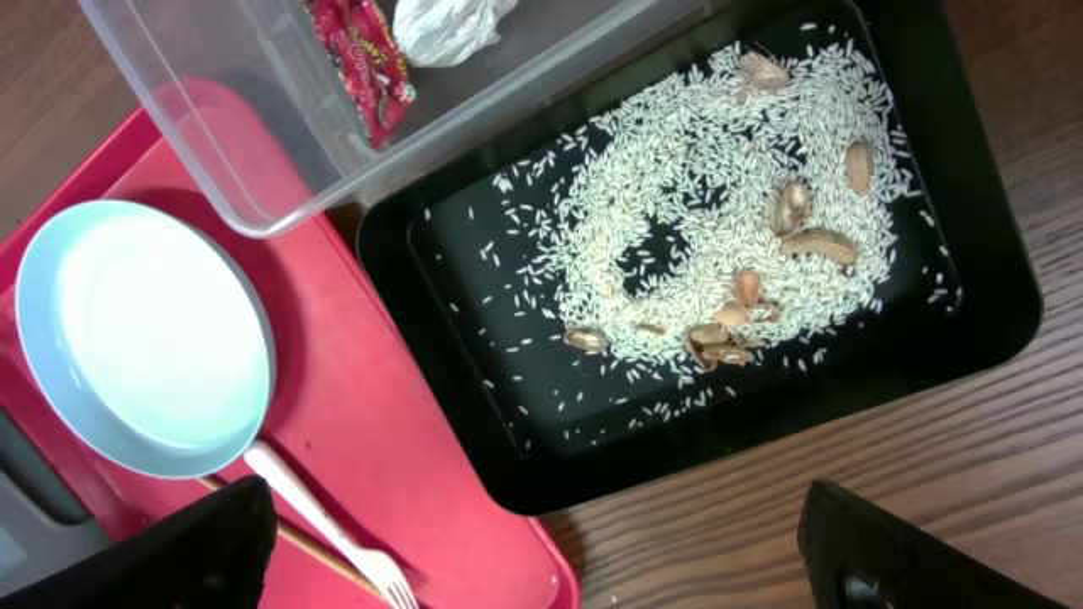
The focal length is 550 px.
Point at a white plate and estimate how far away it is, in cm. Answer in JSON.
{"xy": [144, 329], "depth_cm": 36.0}
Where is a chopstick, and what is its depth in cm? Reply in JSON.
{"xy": [295, 535], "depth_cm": 37.5}
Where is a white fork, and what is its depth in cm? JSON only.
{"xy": [369, 560], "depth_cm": 36.8}
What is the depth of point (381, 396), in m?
0.341
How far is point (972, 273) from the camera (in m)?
0.254
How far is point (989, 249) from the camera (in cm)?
23.9
